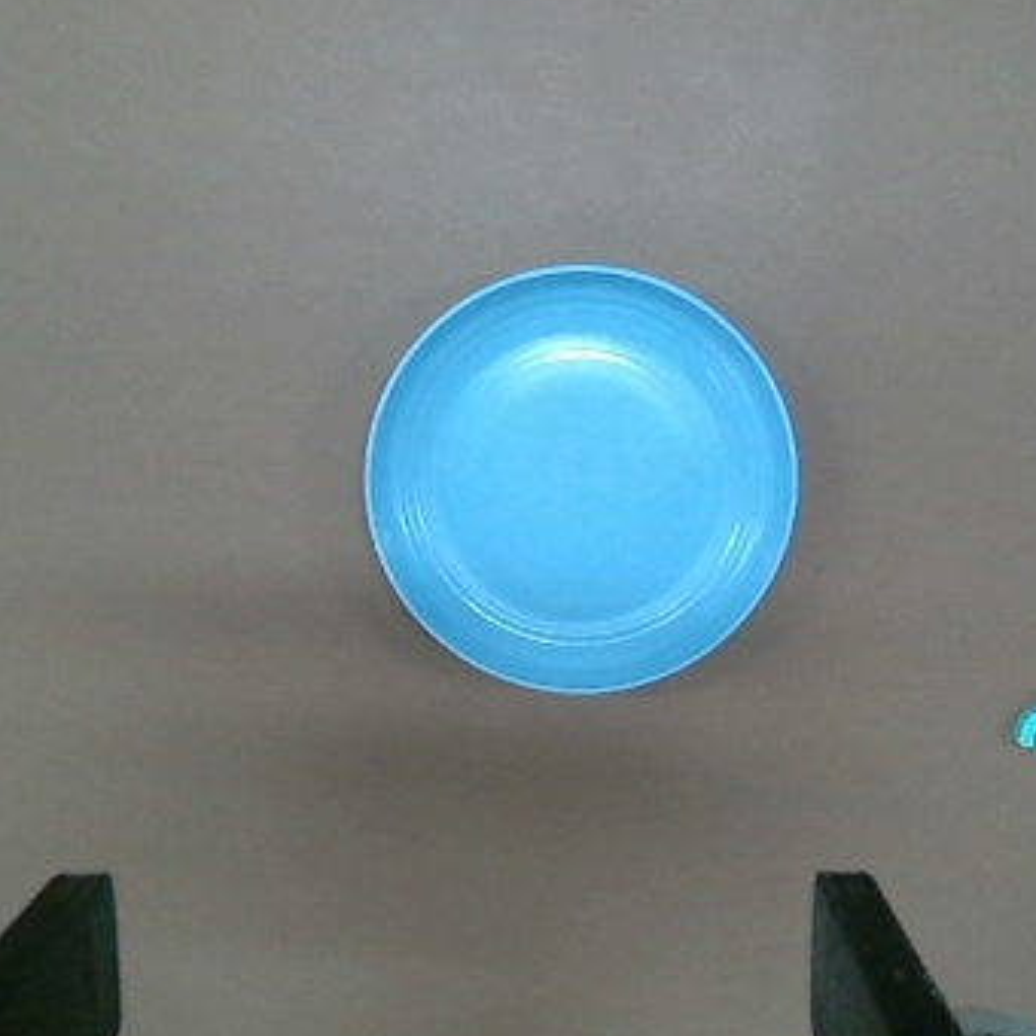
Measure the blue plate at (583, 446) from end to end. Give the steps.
Actual size ~ 19.7 cm
Endpoints: (367, 479), (796, 479)
Apparent size = 796 - 367 = 429 px
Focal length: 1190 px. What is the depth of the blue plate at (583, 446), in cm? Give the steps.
Distance from the camera = focal length * actual size / apparent size = 1190 * 19.7 / 429 = 54.6 cm
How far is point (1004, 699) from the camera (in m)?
0.58
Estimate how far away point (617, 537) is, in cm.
56.2
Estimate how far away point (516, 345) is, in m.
0.55
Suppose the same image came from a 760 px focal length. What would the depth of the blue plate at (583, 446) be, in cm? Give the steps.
Distance from the camera = focal length * actual size / apparent size = 760 * 19.7 / 429 = 34.9 cm
